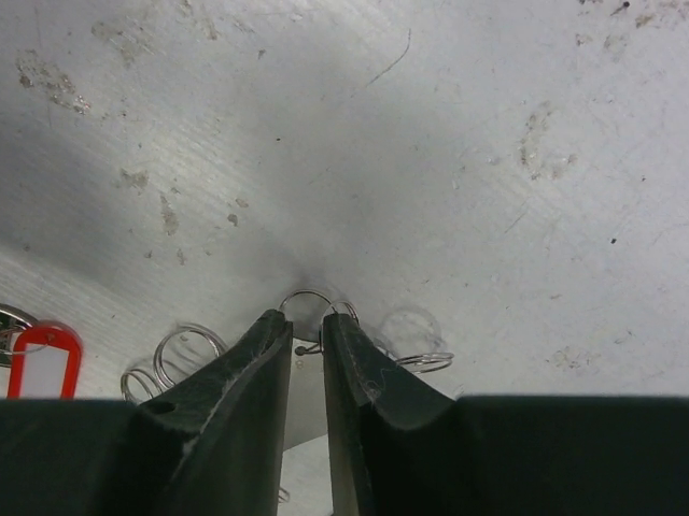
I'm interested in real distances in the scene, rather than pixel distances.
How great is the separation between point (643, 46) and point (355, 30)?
87 mm

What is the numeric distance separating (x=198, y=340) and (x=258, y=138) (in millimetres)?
77

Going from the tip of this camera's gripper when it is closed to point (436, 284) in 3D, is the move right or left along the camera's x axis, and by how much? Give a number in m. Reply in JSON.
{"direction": "right", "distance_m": 0.046}

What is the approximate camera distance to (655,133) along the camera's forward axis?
156 mm

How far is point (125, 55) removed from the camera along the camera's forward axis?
128 mm

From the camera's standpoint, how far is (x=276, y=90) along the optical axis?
13.7 centimetres

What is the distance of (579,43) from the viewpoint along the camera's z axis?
0.466 ft

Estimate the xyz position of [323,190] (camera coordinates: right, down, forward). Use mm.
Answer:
(-7, -22, 151)

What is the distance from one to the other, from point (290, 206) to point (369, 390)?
0.282 ft

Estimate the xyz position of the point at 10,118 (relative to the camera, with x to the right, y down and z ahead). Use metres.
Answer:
(-0.099, -0.041, 0.131)

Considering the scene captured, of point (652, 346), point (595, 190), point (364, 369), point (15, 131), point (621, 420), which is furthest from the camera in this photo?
point (652, 346)

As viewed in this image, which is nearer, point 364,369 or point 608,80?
point 364,369

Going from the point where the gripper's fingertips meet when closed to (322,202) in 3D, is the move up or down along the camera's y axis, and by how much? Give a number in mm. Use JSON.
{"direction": "up", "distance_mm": 36}

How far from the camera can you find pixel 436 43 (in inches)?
5.40

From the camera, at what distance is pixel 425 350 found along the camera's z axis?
0.182 metres

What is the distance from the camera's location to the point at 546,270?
0.568 ft

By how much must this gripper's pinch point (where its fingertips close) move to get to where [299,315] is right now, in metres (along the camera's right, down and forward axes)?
(-0.004, 0.003, 0.020)

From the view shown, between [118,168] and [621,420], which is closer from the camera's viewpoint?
[621,420]

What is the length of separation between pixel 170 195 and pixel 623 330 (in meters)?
0.177

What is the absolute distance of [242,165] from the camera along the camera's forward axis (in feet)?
0.475

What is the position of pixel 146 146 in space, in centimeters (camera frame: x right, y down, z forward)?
(-6.1, -3.4, 13.9)

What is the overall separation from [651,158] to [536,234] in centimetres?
4.3

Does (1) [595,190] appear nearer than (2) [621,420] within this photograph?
No

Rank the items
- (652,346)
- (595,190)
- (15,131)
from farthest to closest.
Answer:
(652,346)
(595,190)
(15,131)

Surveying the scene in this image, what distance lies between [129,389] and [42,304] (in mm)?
45

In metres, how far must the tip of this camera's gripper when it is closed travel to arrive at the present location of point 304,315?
0.021

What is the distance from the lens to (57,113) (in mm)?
132
